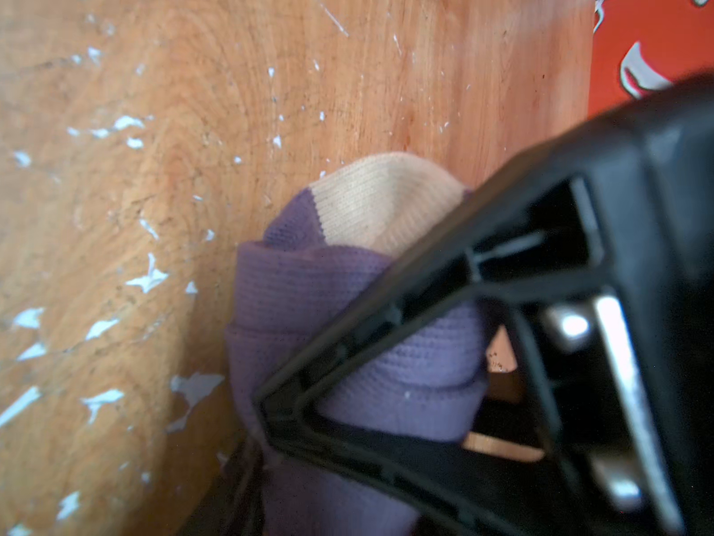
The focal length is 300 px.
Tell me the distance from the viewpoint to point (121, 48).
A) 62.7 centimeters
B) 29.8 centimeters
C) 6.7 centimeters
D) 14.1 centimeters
C
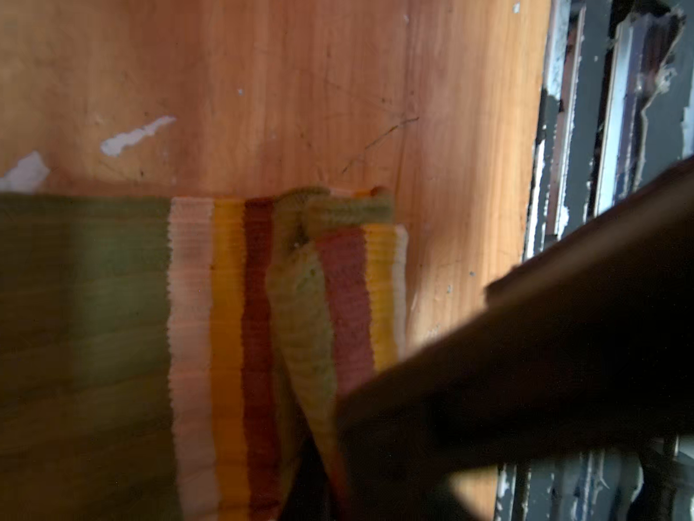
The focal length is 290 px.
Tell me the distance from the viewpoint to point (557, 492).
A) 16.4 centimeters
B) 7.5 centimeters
A
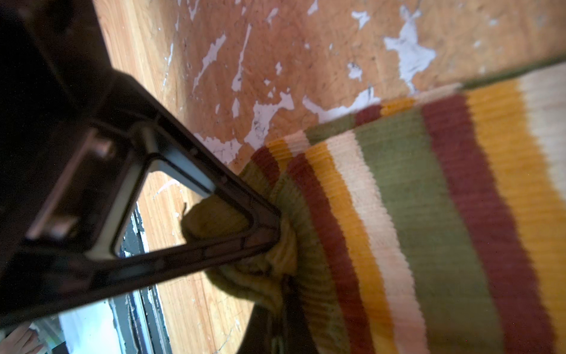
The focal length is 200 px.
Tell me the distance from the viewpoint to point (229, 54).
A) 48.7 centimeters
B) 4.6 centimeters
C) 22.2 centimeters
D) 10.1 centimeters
D
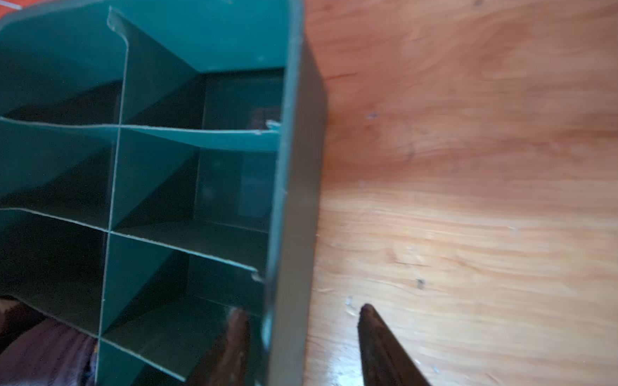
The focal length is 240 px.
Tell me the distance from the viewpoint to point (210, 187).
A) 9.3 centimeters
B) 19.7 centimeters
B
